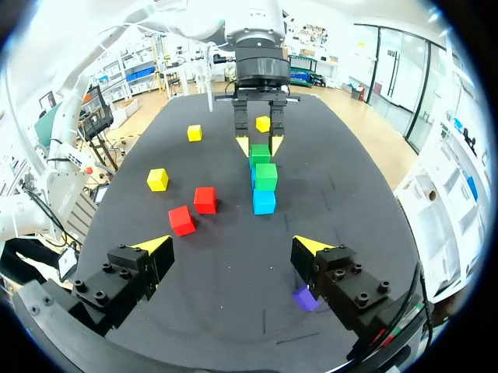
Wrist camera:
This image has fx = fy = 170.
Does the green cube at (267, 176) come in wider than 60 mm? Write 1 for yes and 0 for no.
0
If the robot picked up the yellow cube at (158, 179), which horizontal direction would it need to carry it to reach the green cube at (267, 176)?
right
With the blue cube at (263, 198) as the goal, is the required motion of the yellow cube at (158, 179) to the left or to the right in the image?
right
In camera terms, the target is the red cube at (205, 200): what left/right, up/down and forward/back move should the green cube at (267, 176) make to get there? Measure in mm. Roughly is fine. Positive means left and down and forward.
90, 34, 12
